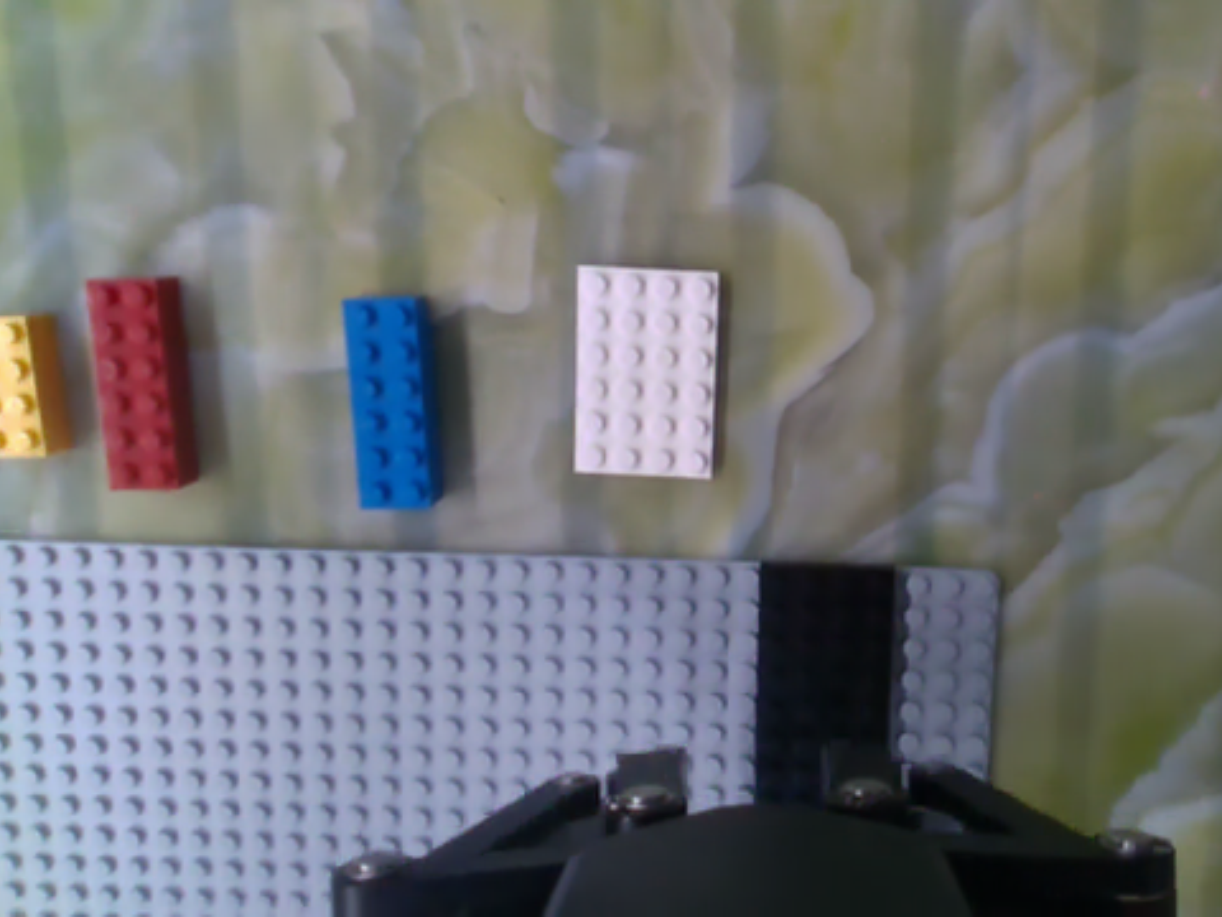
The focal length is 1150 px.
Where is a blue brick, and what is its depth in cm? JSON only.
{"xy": [393, 408], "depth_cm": 25.9}
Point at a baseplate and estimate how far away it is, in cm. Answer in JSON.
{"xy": [250, 711], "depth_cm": 28.2}
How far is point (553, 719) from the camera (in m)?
0.281
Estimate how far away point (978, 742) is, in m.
0.281
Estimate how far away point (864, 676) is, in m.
0.277
